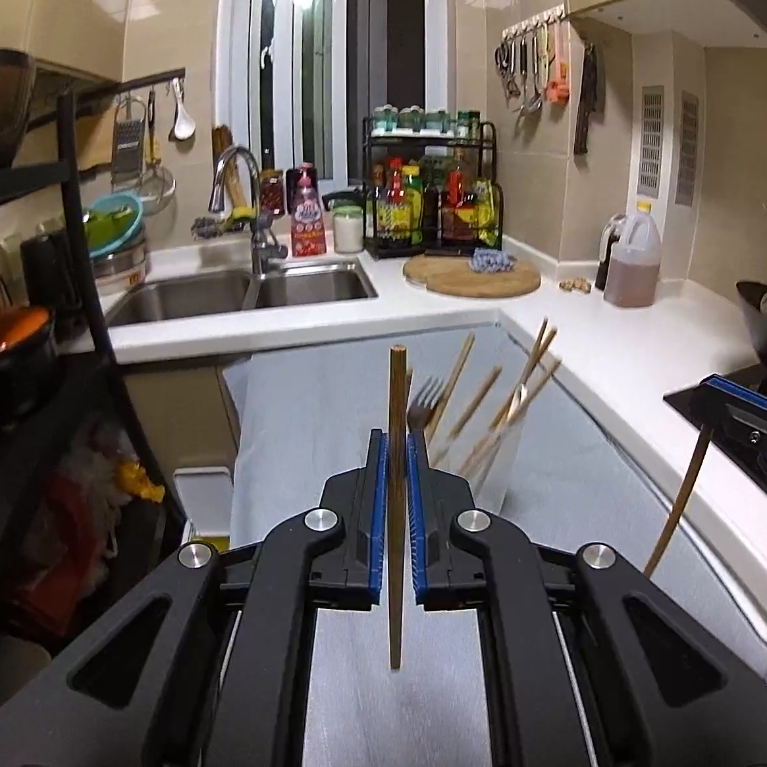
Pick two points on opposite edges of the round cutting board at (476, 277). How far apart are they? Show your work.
Physical size ≈ 34.4 cm
Endpoints: (403, 275), (541, 280)
Size in pixels = √((541 - 403)² + (280 - 275)²) = 138 px
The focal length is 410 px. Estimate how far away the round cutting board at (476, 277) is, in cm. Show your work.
Distance = focal length × physical size / size in pixels = 410 × 34.4 / 138 = 102.2 cm
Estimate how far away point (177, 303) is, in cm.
107.5
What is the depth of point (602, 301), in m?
0.88
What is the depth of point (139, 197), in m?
1.02
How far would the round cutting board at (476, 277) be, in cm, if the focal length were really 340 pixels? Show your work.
Distance = focal length × physical size / size in pixels = 340 × 34.4 / 138 = 84.8 cm
